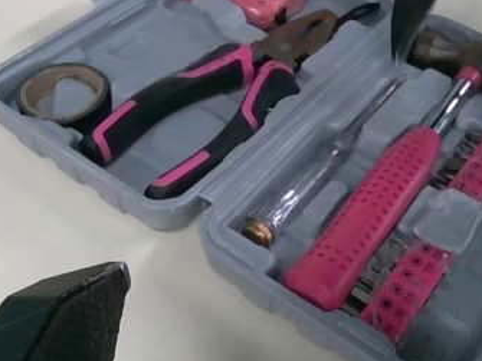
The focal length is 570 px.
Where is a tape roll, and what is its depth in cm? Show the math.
Location: (43, 84)
Endpoints: (26, 80), (111, 107)
Size in the image = sqrt((111 - 26)**2 + (107 - 80)**2) = 89 px
Actual size ~ 4.4 cm
Depth = focal length * actual size / size in the image = 570 * 4.4 / 89 = 28.2 cm
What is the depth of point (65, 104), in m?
0.266
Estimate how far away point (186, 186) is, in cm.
23.7
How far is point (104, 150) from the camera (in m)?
0.245
